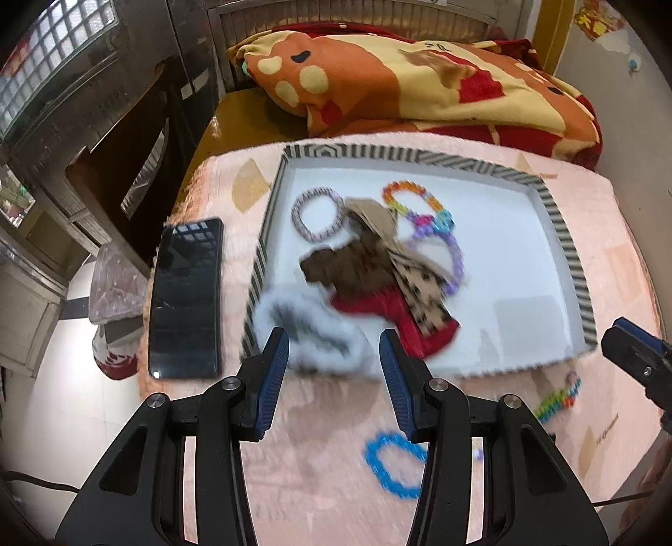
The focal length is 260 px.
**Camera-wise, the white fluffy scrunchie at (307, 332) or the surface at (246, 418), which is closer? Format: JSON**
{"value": "surface at (246, 418)"}

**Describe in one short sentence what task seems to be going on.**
Hair scrunchies and beaded bracelets seem to be being sorted or collected using a shallow tray.

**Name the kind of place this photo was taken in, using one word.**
Indoors

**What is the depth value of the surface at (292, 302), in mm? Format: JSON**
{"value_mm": 164}

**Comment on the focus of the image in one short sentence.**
The gripper's fingers look sharp, while the objects beyond them are somewhat blurry.

